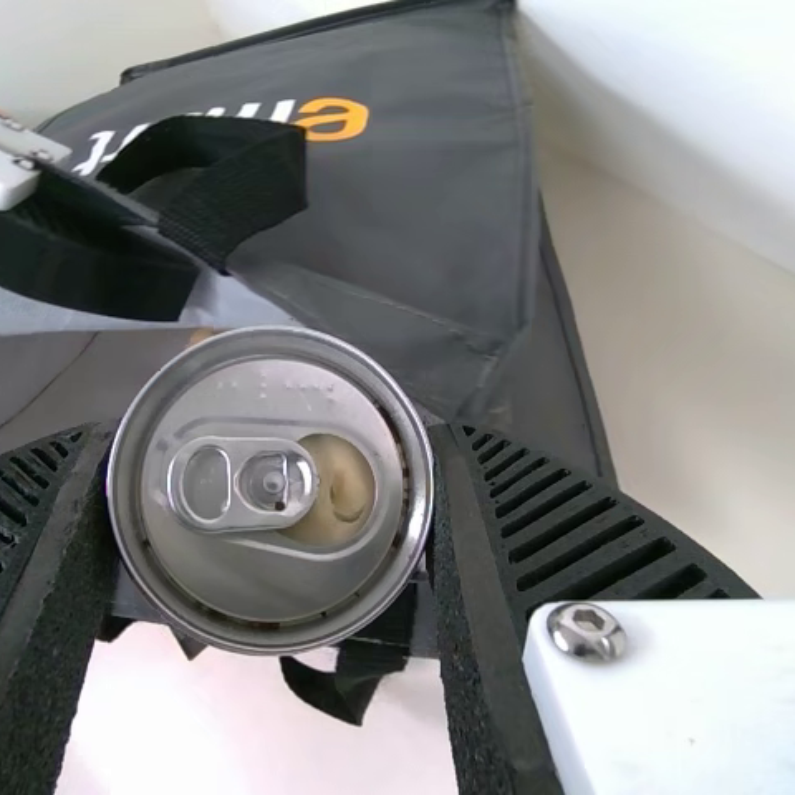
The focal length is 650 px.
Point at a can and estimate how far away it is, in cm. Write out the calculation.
Pixel: (270, 479)
Edge pixels: (270, 327), (270, 653)
Span in the image = 653 − 327 = 326 px
Actual span ≈ 5.3 cm
Distance from the camera = focal length × actual span / span in the image = 650 × 5.3 / 326 = 10.6 cm
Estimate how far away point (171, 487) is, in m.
0.104
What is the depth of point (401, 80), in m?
0.320
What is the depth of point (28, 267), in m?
0.199
